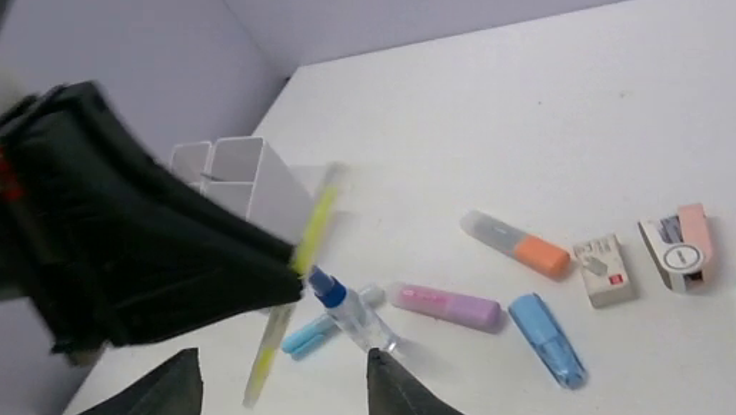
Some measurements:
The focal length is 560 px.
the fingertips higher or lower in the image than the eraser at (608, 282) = lower
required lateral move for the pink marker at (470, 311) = right
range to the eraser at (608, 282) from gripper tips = 35.3 cm
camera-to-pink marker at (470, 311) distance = 47.1 cm
